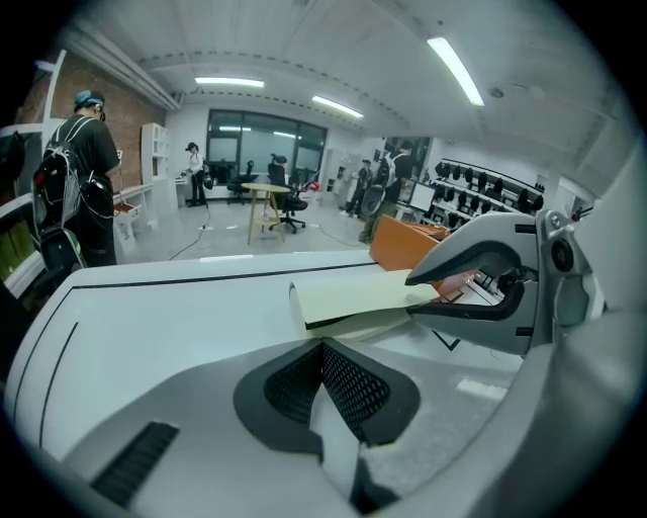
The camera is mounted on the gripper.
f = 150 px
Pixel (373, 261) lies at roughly 0.273 meters from the camera.
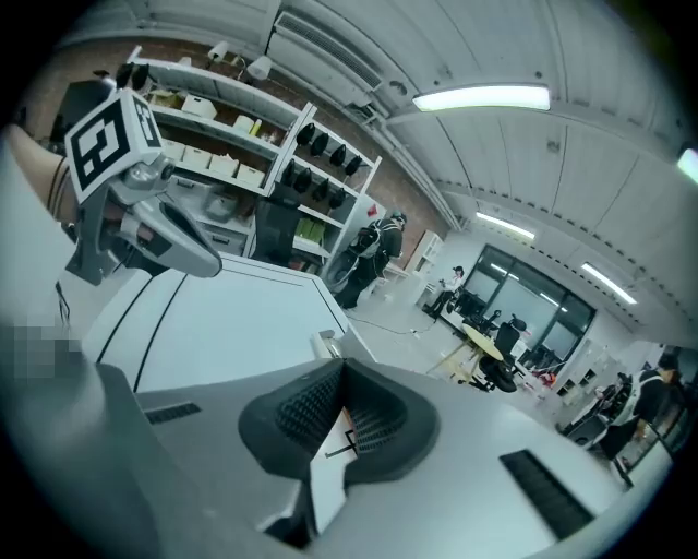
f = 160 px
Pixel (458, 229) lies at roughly 4.096 meters from the camera.
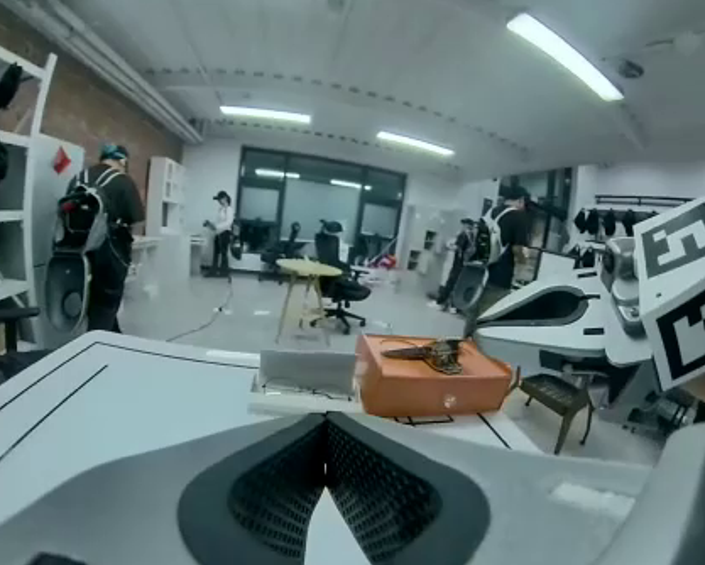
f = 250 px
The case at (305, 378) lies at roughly 0.383 meters from the camera.
